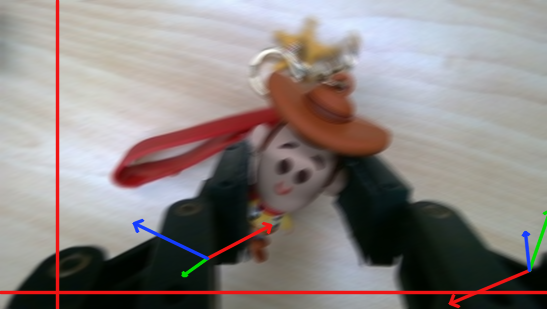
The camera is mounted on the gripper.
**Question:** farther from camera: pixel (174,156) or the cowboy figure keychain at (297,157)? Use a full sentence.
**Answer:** As for pixel (174,156) and the cowboy figure keychain at (297,157), the farther away is pixel (174,156).

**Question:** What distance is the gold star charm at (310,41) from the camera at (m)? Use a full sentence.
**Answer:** Along the camera's viewing axis, the gold star charm at (310,41) is 0.138 m out.

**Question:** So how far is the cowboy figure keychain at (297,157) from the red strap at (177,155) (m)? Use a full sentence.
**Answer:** As the crow flies, the cowboy figure keychain at (297,157) to the red strap at (177,155) is 0.080 m.

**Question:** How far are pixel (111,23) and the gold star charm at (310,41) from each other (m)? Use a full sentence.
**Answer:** The direct distance between pixel (111,23) and the gold star charm at (310,41) works out to 0.100 m.

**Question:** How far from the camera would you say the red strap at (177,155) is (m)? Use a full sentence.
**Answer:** The red strap at (177,155) has a depth from the camera of 0.144 m.

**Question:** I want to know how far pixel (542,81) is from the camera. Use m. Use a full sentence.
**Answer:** By my estimate, pixel (542,81) is 0.139 m from the camera.

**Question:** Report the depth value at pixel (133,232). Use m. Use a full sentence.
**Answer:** The estimated depth of pixel (133,232) from the camera is 0.148 m.

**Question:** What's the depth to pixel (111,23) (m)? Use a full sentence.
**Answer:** In camera coordinates, pixel (111,23) has a depth of 0.140 m.

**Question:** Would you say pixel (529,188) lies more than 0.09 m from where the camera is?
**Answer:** yep

